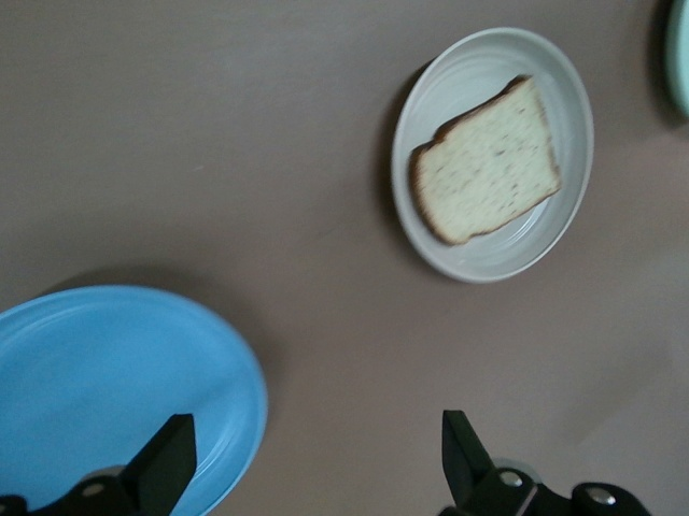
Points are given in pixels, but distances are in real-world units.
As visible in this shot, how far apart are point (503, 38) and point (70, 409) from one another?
1.366 ft

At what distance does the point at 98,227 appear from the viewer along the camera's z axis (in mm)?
267

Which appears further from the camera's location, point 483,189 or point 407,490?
point 407,490

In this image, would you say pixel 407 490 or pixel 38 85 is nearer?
pixel 38 85

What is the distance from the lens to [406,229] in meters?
0.351

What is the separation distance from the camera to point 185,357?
0.978 feet

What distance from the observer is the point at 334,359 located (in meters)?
0.354

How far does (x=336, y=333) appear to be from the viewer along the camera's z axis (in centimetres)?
34.9

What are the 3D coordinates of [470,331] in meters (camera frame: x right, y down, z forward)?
(0.119, 0.067, 0.403)

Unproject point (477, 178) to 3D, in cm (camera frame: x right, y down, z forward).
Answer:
(10.7, -6.9, 34.3)

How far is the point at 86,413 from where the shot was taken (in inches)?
11.18

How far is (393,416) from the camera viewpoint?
391 millimetres

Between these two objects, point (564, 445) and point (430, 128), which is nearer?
point (430, 128)

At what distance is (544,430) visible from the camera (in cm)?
47.7

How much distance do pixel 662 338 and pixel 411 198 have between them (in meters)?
0.418

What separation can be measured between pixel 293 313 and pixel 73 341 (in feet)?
0.489

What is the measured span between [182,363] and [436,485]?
29.8 cm
